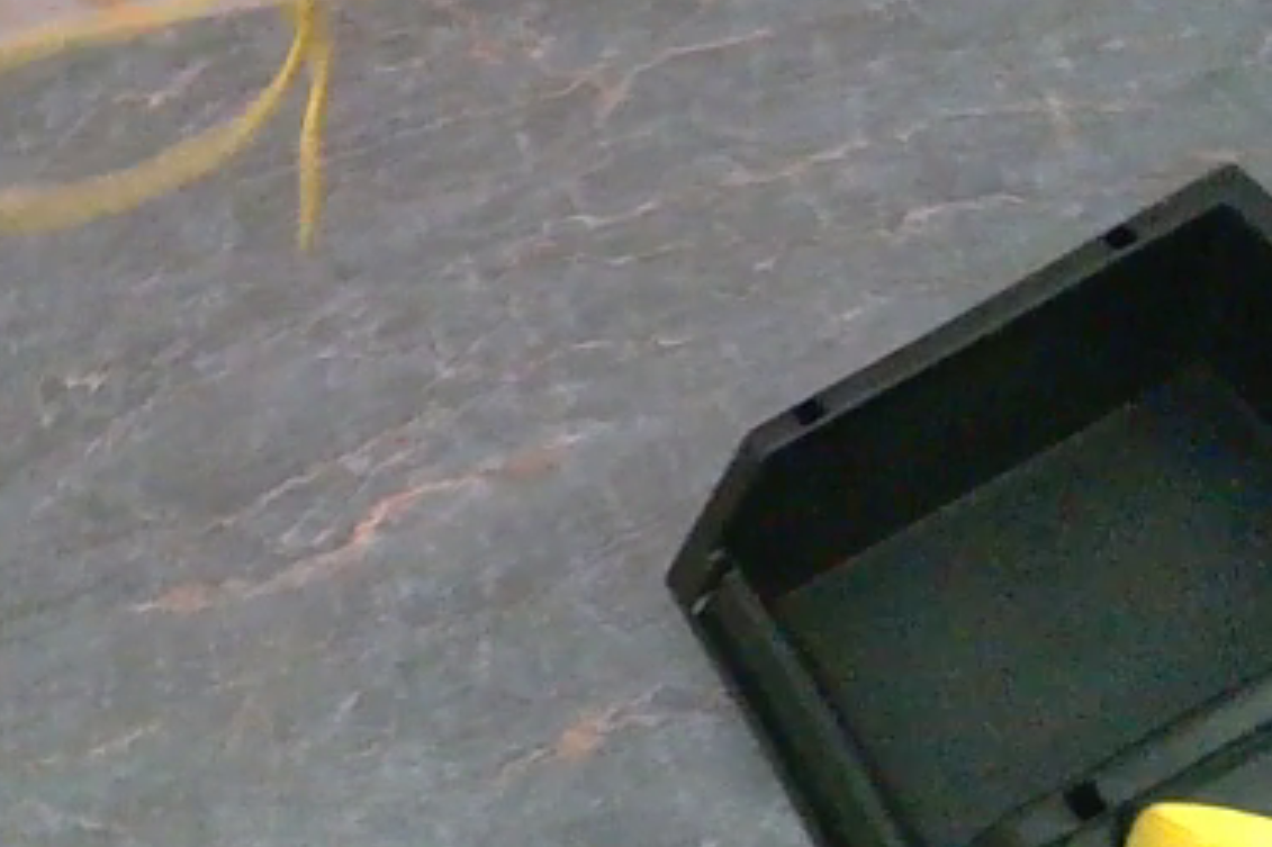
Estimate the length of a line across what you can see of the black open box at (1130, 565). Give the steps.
True size ≈ 12.2 cm
Endpoints: (984, 301), (1239, 761)
Size in the image = sqrt((1239 - 984)^2 + (761 - 301)^2) = 526 px
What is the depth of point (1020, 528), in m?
0.382
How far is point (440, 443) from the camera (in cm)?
48.2
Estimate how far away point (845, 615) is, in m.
0.390
